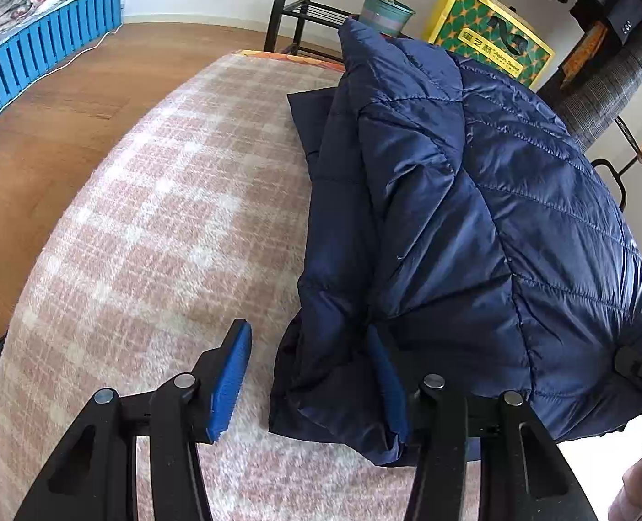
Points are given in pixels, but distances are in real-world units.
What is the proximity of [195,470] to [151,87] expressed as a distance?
96.3 cm

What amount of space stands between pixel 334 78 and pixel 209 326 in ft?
0.946

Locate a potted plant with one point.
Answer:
(384,11)

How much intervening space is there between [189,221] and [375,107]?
129 millimetres

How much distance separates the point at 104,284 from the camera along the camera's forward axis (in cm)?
12.4

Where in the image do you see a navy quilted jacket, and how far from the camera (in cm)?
(487, 195), 14.1 cm

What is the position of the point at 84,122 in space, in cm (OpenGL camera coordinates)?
(-66.3, 39.4, -51.6)

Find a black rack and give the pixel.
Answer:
(304, 13)

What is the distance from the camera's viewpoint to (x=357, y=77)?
15.6 centimetres

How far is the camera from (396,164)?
0.136 m

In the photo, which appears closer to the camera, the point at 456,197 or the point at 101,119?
the point at 456,197

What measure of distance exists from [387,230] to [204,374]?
0.098m

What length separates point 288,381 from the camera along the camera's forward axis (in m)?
0.116

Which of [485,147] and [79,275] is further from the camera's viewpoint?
[485,147]

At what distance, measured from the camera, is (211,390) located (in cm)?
7.0

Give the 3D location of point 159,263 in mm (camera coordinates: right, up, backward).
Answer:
(-88, -2, -137)

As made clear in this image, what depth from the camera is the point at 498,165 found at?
0.149m

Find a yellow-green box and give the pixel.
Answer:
[492,27]

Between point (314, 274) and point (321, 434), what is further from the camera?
point (314, 274)

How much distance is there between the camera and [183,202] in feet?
0.516

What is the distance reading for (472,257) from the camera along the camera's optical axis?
0.125 m
